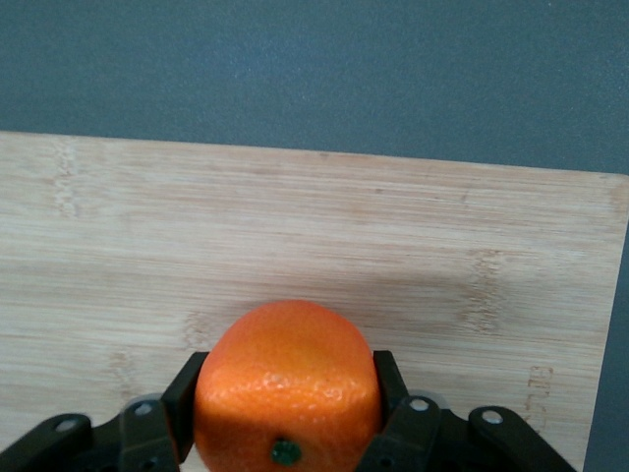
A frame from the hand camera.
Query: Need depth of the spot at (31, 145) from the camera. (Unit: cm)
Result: 16.3 cm
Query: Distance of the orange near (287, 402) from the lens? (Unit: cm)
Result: 11.3 cm
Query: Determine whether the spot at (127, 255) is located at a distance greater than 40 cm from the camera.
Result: Nope
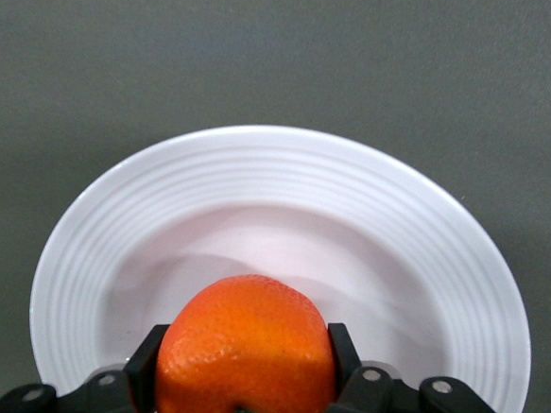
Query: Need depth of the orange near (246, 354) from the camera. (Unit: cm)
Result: 12.1 cm
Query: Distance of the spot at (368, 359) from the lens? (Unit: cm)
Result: 18.4 cm
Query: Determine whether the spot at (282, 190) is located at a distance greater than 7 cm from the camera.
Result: Yep
